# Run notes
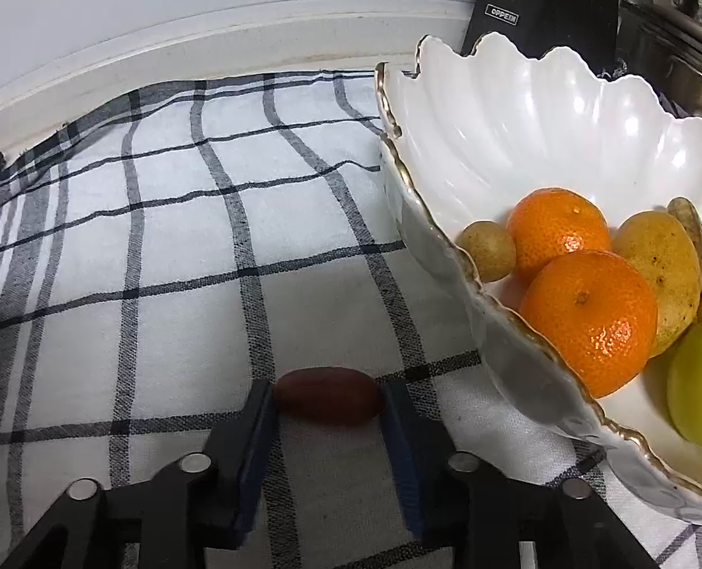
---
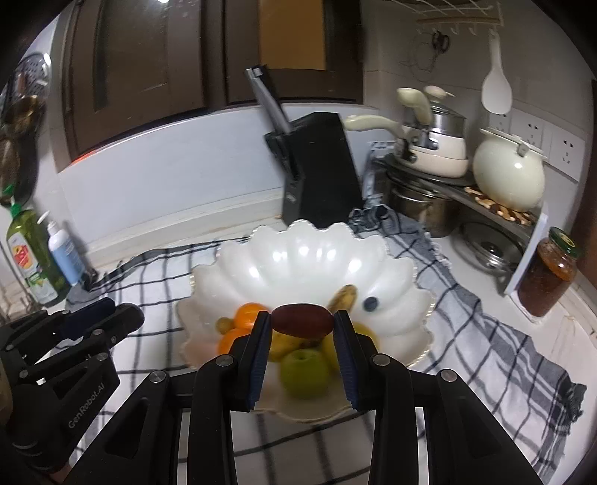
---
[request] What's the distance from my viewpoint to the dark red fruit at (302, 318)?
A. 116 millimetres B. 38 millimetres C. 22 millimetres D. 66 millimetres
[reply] A
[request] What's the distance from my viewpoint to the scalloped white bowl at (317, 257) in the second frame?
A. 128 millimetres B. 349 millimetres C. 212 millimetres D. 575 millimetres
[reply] B
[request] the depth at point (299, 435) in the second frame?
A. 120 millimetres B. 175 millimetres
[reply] B
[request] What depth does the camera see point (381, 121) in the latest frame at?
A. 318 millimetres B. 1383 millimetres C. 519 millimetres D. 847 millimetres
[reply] A
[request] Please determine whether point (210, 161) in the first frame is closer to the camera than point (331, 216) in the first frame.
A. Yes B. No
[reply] B
